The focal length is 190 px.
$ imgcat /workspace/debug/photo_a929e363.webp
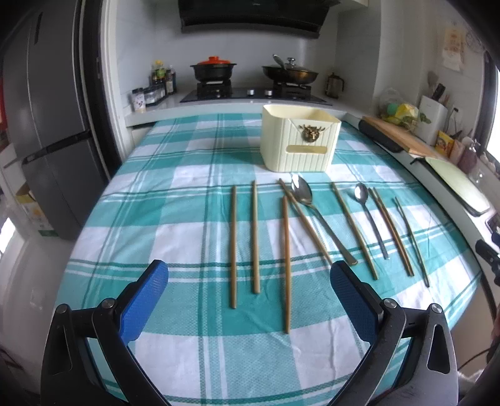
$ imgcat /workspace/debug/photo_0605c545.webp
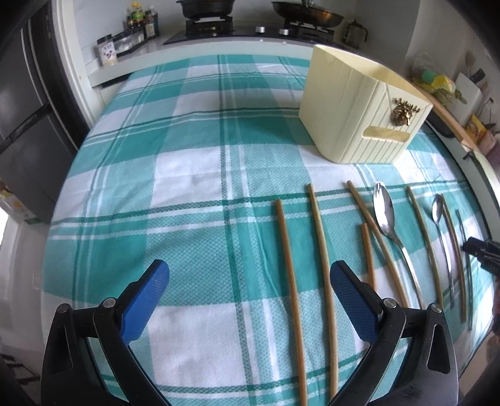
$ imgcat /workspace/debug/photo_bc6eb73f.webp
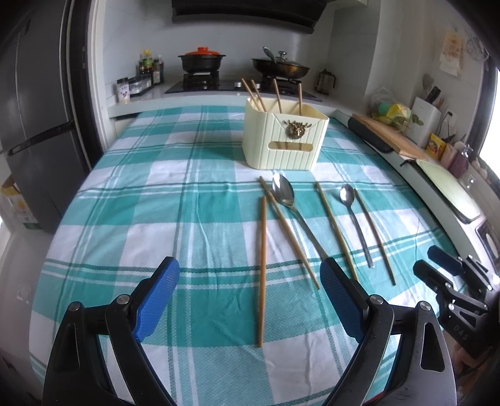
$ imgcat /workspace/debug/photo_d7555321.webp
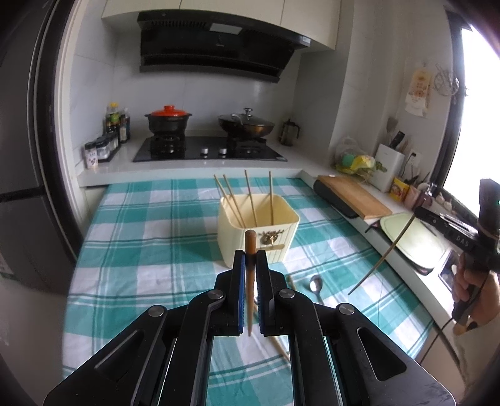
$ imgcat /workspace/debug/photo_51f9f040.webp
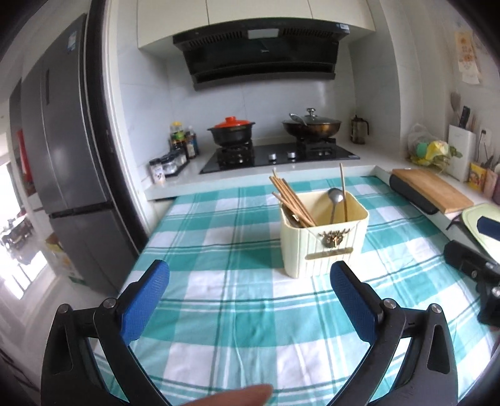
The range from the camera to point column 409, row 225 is 42 cm.
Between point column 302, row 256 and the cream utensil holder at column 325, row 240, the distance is 5 cm.
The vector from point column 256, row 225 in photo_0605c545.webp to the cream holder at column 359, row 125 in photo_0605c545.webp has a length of 16 cm.
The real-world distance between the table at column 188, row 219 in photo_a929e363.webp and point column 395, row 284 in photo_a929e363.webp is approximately 35 cm.
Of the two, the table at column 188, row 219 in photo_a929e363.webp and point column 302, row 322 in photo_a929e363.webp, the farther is the table at column 188, row 219 in photo_a929e363.webp.
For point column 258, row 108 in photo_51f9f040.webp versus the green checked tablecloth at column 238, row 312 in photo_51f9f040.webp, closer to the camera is the green checked tablecloth at column 238, row 312 in photo_51f9f040.webp.
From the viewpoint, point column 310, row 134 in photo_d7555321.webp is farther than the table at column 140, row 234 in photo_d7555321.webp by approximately 69 cm.
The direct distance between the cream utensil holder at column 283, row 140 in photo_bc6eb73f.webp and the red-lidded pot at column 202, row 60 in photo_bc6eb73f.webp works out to 75 cm.
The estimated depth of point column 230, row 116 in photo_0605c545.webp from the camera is 27 cm.
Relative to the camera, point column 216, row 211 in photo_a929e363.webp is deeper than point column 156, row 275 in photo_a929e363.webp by 23 cm.
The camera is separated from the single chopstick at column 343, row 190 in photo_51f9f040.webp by 39 cm.
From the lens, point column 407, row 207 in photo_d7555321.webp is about 79 cm away.
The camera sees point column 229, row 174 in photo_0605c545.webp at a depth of 21 cm.
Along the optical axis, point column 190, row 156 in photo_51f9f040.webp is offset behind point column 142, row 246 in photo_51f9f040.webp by 30 cm.
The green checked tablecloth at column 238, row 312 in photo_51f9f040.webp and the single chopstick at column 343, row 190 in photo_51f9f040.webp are 33 cm apart.
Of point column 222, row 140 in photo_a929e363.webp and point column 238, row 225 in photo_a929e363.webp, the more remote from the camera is point column 222, row 140 in photo_a929e363.webp.
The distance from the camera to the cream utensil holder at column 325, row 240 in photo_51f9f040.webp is 31 cm.
